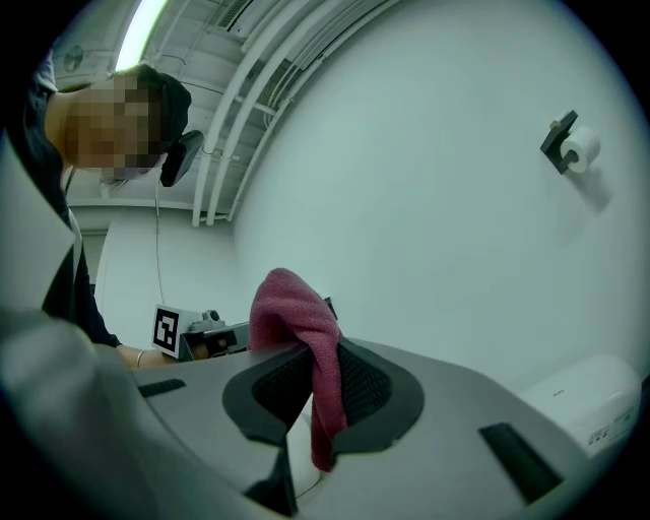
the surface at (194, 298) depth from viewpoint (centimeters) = 118.4
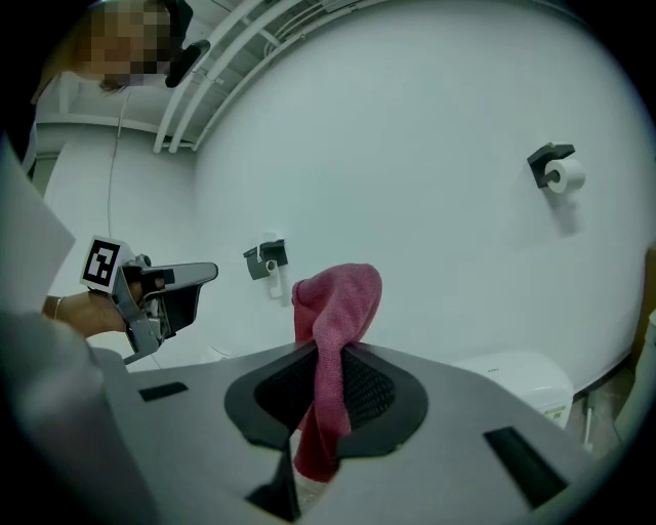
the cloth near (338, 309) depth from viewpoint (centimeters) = 10.1
